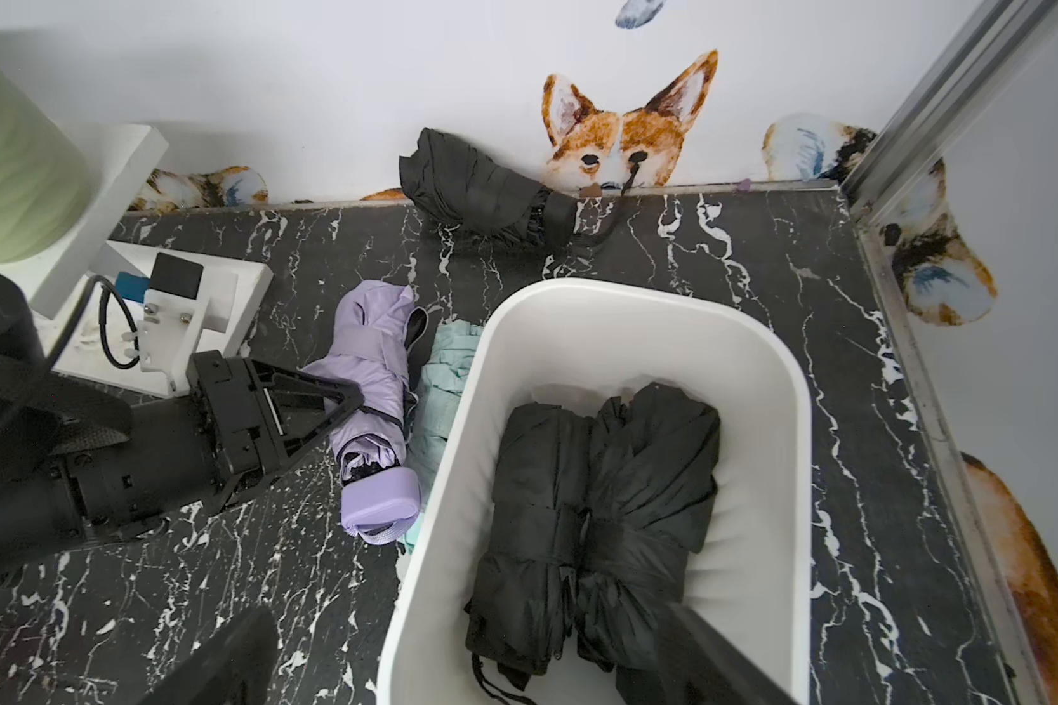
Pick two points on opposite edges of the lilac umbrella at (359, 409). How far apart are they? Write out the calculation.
Physical size ≈ 18.9 cm
Edge pixels: (357, 286), (363, 539)
Size in the image = √((363 − 357)² + (539 − 286)²) = 253 px
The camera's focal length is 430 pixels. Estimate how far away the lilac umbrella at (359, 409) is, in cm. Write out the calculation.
Depth = focal length × physical size ÷ size in the image = 430 × 18.9 ÷ 253 = 32.1 cm
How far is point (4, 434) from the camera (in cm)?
17.0
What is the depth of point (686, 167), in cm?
45.1
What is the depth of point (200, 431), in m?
0.232
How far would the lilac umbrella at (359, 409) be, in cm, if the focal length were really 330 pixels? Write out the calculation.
Depth = focal length × physical size ÷ size in the image = 330 × 18.9 ÷ 253 = 24.7 cm
